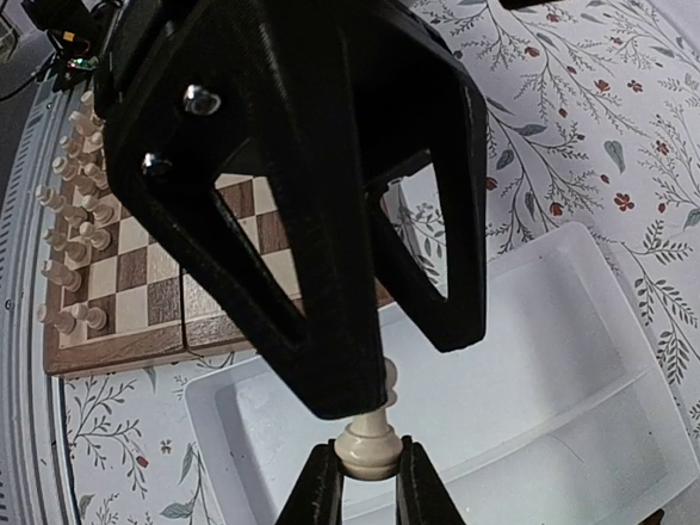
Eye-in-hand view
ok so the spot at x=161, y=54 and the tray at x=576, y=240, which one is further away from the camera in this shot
the tray at x=576, y=240

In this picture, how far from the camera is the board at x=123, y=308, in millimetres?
~259 mm

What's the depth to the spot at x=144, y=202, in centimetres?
~8 cm

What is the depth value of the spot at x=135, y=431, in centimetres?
~25 cm

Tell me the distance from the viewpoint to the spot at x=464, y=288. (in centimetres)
~11 cm

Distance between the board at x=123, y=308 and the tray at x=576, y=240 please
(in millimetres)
~310 mm

